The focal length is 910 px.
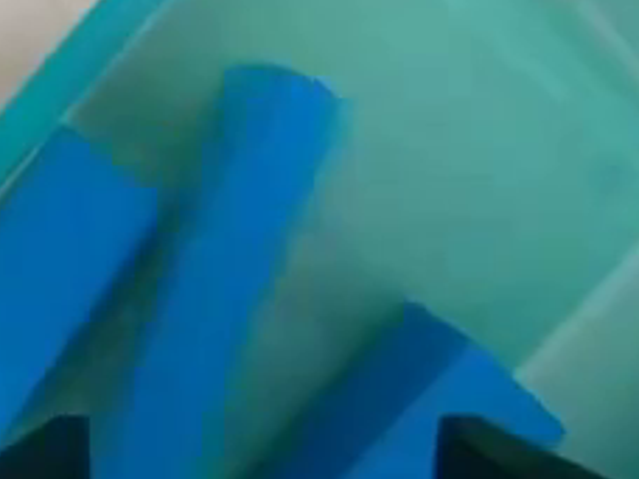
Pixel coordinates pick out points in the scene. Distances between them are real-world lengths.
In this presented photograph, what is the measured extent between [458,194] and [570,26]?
40 mm

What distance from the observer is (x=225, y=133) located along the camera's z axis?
0.17 metres

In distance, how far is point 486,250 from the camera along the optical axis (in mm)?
200

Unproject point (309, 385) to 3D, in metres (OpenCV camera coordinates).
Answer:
(-0.003, 0.031, 0.194)

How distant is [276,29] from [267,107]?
0.03m

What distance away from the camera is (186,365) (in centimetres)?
15.5

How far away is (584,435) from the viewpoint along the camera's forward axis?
212 millimetres

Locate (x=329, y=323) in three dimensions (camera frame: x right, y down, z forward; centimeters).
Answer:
(0.1, 1.8, 19.3)

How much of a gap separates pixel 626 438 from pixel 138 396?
4.54 inches

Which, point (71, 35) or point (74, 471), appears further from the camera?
point (71, 35)

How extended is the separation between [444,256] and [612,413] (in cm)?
5.5

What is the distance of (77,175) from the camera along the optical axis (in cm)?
14.5

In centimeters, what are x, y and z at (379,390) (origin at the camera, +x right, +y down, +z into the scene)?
(1.1, 2.9, 17.7)

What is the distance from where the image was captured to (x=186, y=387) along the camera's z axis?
6.12 inches

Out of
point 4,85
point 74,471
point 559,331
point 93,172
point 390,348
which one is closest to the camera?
point 74,471

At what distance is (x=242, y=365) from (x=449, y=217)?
0.05 meters

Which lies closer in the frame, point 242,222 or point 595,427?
point 242,222

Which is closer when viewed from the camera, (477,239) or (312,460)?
(312,460)

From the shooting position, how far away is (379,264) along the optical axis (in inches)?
7.65

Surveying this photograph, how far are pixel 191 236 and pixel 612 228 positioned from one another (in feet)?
0.32

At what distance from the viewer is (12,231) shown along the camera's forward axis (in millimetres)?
143

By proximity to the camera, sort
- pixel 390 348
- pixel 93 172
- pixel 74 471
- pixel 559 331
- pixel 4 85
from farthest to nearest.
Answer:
pixel 559 331 > pixel 390 348 > pixel 4 85 > pixel 93 172 > pixel 74 471

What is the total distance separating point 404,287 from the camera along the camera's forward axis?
0.20 metres
